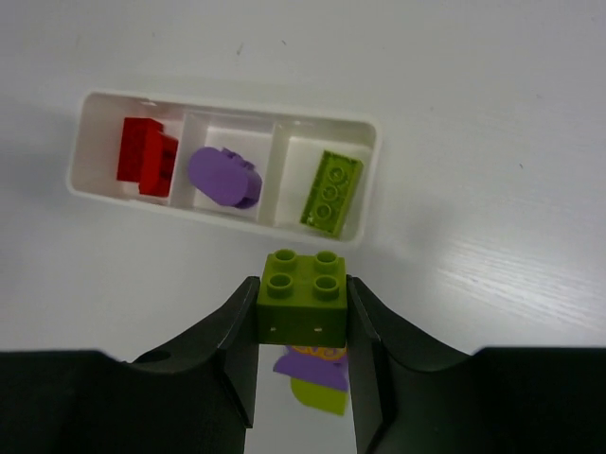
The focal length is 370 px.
foreground pick, point (502, 68) vs point (64, 177) ... Point (502, 68)
point (64, 177) distance from point (35, 347) ... 196mm
closest to lens, point (345, 214) or point (257, 298) ... Point (257, 298)
